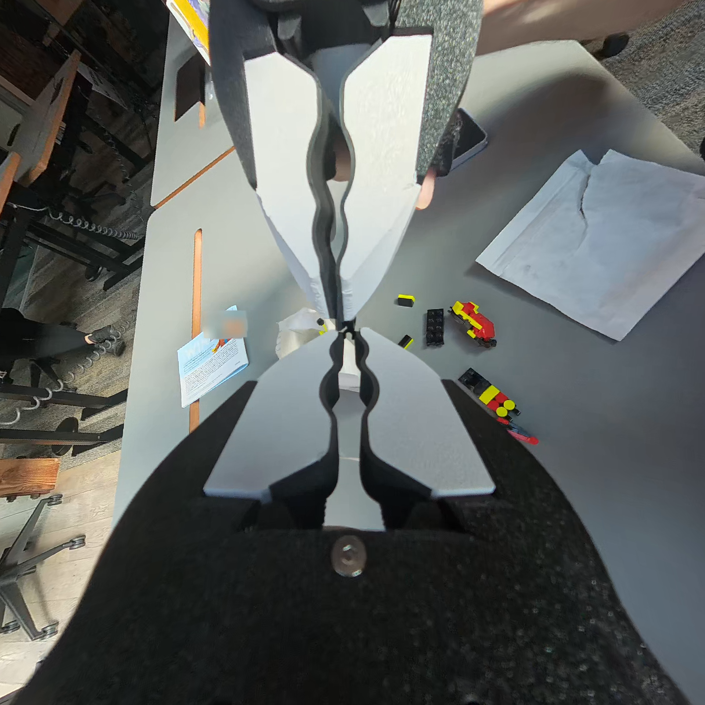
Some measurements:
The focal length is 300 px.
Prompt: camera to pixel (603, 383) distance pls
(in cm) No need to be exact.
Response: 22

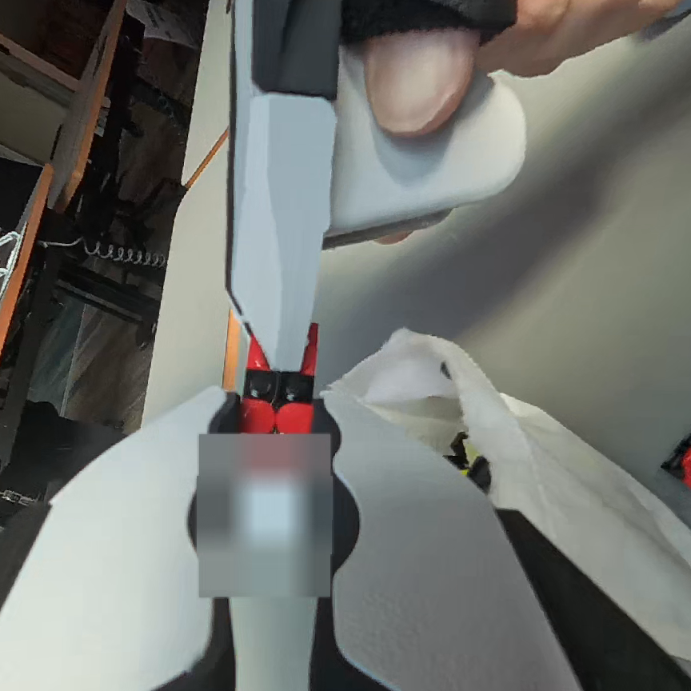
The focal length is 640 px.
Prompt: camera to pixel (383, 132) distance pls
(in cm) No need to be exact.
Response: 14

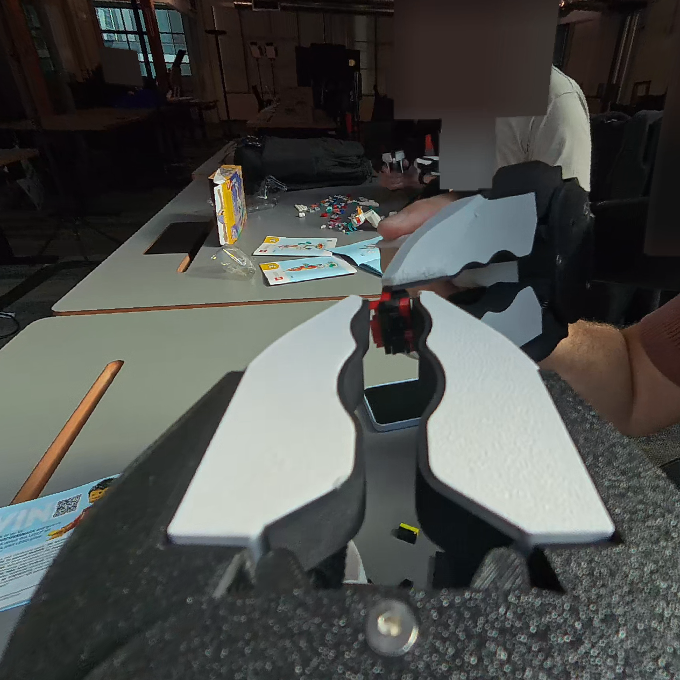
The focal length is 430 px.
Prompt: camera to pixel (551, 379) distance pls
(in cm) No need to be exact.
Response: 9

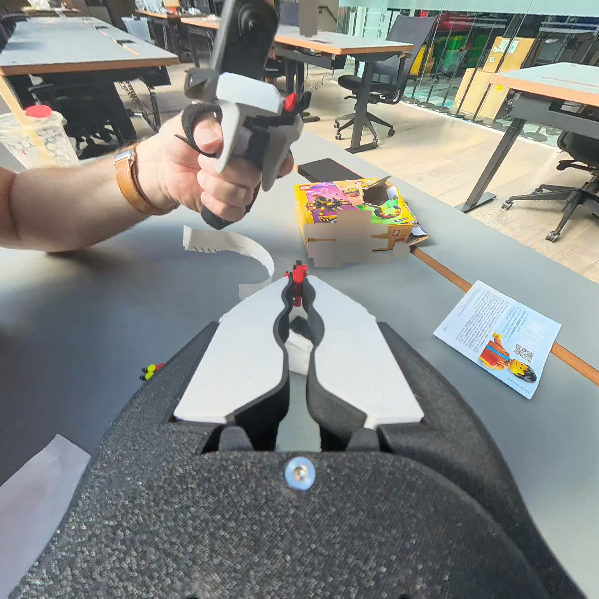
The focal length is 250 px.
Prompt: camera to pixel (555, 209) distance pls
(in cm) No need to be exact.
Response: 184

